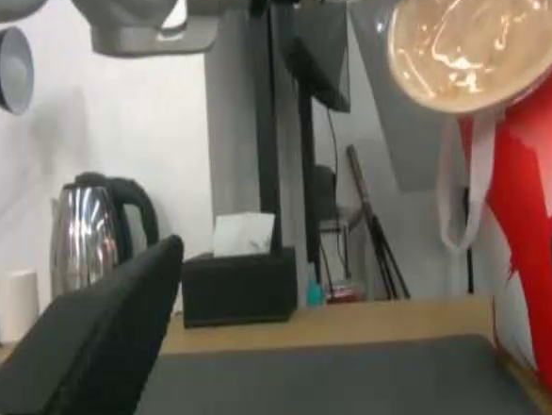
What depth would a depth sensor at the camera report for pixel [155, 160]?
40 in.
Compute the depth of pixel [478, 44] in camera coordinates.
18 in.
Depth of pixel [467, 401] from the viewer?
18 in.
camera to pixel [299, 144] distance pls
60 in.
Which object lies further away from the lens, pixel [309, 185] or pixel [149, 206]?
Pixel [309, 185].
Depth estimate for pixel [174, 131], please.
40 in.
